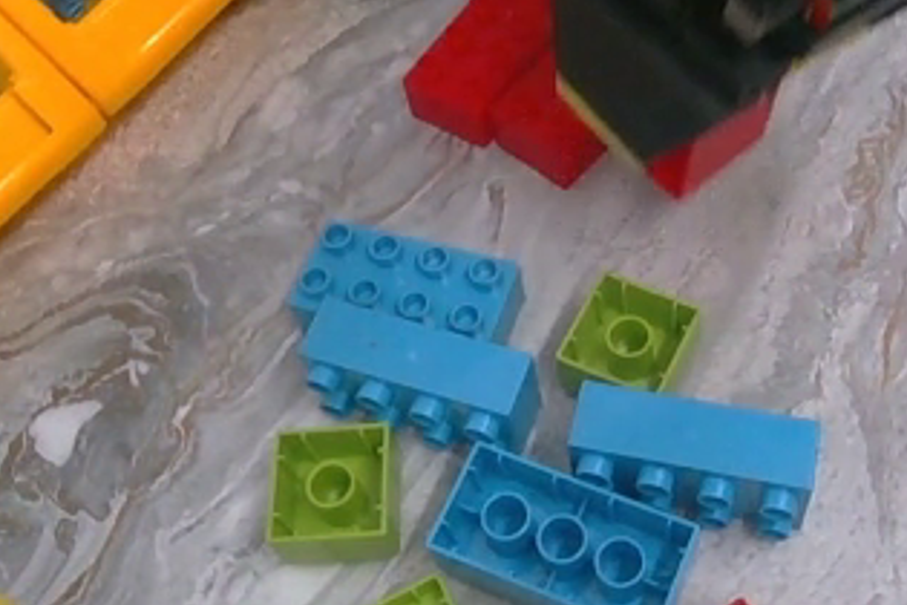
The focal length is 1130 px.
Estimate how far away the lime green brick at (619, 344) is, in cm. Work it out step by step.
Actual size ≈ 3.4 cm
Opposite edges: (572, 325), (679, 368)
Size in pixels = sqrt((679 - 572)^2 + (368 - 325)^2) = 115 px
Depth = focal length * actual size / size in pixels = 1130 * 3.4 / 115 = 33.4 cm
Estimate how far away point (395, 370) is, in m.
0.308
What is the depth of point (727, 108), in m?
0.260
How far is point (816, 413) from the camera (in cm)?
32.6
